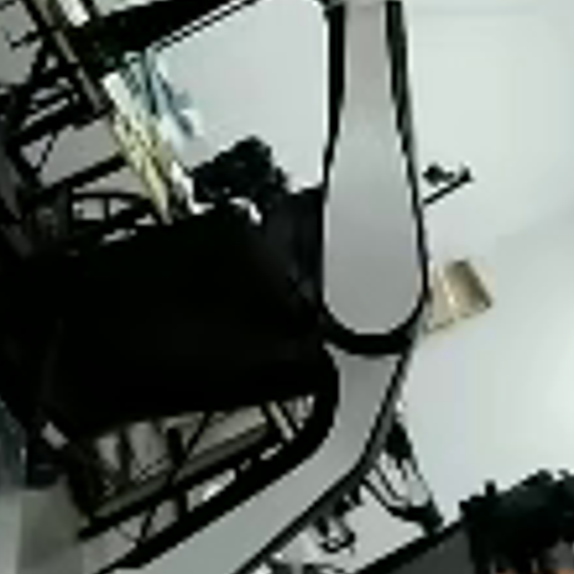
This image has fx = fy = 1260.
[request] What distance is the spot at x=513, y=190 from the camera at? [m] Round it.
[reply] 5.36 m
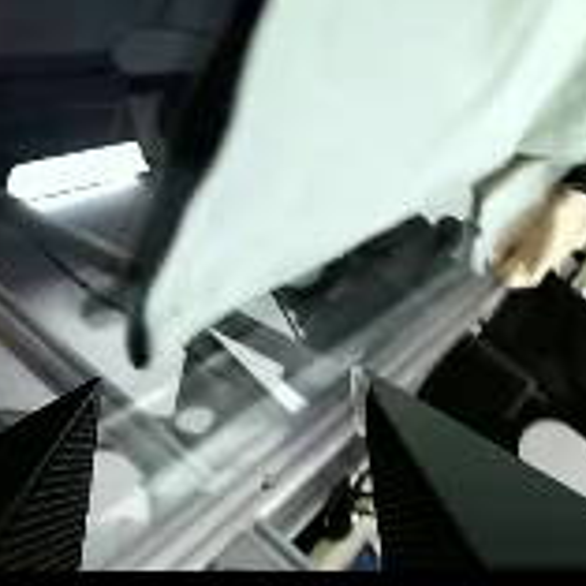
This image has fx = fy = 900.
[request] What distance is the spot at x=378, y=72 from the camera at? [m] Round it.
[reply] 0.30 m
